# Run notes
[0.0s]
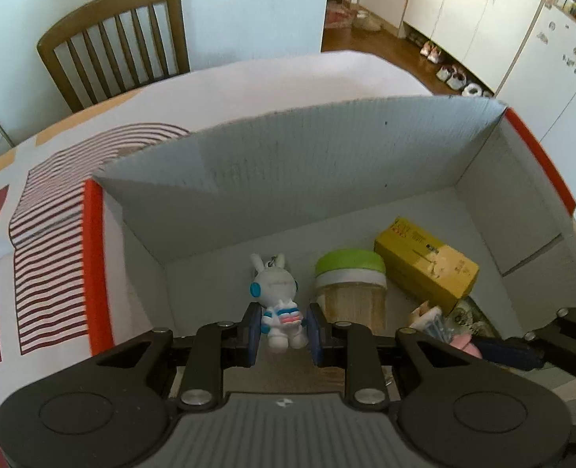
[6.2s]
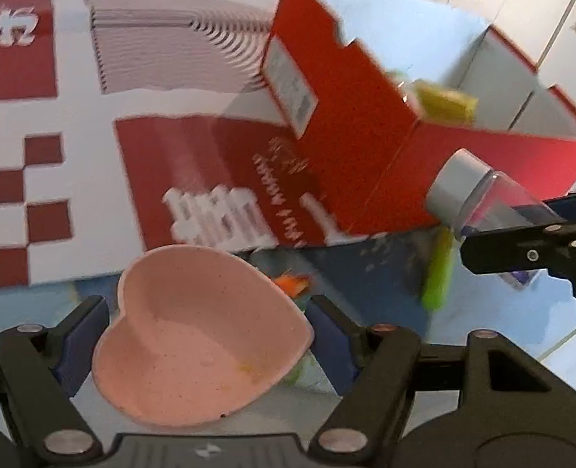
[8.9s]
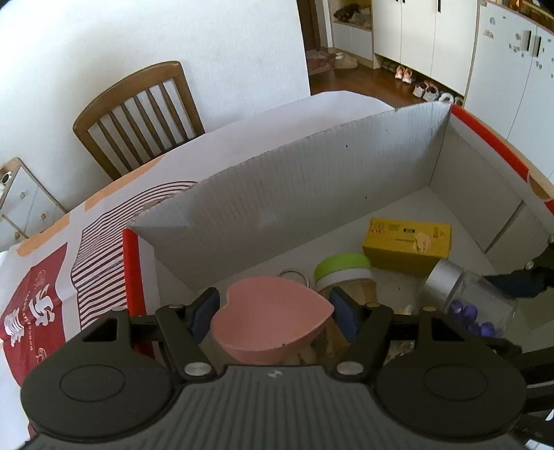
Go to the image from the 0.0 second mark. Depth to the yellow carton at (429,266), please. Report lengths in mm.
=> Roughly 174mm.
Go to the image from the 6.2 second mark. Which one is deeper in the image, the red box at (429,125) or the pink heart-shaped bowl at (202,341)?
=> Probably the red box.
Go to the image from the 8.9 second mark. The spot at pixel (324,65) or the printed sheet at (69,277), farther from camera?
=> My answer is the spot at pixel (324,65).
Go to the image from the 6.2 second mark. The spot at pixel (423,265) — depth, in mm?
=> Roughly 343mm from the viewpoint.
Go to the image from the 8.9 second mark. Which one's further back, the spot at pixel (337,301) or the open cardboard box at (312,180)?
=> The open cardboard box at (312,180) is the more distant one.
